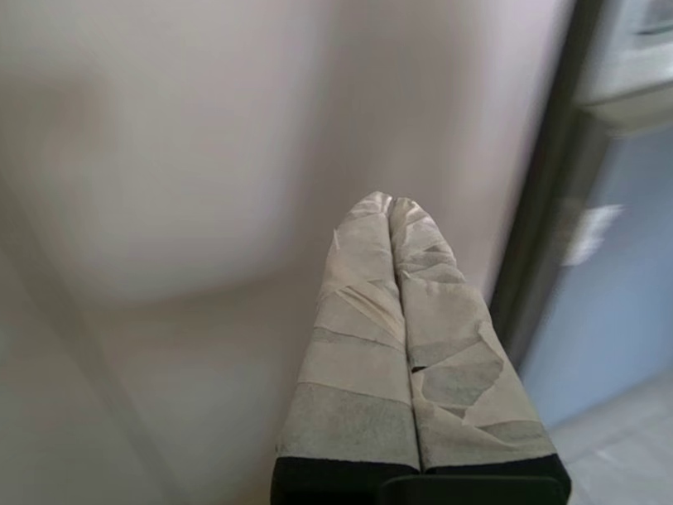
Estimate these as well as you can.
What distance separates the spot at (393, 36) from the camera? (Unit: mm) 449 mm
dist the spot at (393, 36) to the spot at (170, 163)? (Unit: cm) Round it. 21 cm
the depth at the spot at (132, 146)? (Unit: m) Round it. 0.42 m
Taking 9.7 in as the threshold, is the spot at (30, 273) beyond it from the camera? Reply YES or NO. YES
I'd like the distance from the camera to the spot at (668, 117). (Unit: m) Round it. 0.56 m
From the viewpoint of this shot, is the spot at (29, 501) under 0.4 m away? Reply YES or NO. NO
